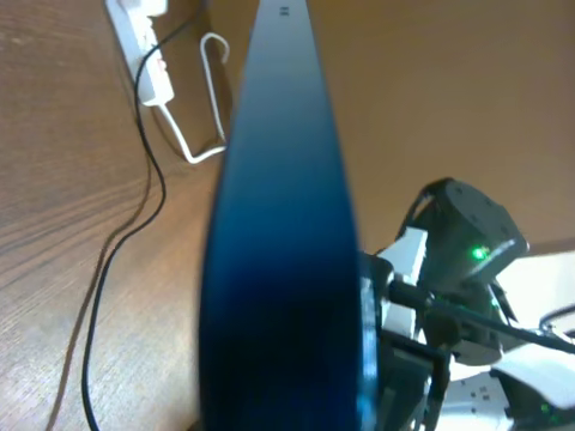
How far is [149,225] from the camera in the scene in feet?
1.457

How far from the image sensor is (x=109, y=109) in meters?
0.415

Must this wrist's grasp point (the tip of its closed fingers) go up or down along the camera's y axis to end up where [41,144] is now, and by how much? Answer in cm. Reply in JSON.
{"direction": "up", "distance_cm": 9.2}

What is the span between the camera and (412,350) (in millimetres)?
215

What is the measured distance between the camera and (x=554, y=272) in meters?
2.686

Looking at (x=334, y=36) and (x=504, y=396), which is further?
(x=334, y=36)

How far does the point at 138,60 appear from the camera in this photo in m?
0.473

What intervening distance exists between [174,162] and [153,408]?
1.660 ft

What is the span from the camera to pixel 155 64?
19.27 inches

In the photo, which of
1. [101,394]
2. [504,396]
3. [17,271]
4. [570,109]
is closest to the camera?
[17,271]

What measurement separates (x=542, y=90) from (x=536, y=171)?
0.178 metres

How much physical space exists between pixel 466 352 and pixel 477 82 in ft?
2.364

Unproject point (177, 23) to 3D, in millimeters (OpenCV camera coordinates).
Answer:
(-187, -329, 662)

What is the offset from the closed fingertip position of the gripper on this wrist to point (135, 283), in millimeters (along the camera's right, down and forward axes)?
(-154, 35, 301)

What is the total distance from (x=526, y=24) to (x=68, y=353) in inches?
38.14

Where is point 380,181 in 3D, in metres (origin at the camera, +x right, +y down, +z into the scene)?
(0.218, -0.080, 0.917)

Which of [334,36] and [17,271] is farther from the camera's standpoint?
[334,36]

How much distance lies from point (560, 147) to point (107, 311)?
0.949 metres

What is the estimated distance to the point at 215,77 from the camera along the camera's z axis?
2.661 ft

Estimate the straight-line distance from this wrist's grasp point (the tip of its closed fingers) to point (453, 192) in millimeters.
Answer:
205

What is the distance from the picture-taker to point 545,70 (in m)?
0.813

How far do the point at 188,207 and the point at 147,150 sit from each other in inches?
4.32

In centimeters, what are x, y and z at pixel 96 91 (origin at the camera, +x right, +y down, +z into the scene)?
(-19.7, -12.8, 39.9)

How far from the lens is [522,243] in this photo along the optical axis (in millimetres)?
256

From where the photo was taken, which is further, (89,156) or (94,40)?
(94,40)

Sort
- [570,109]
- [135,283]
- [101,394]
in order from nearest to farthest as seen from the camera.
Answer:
1. [101,394]
2. [135,283]
3. [570,109]

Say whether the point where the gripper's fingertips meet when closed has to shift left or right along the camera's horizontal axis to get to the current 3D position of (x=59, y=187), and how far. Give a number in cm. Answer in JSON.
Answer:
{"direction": "left", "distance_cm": 18.9}
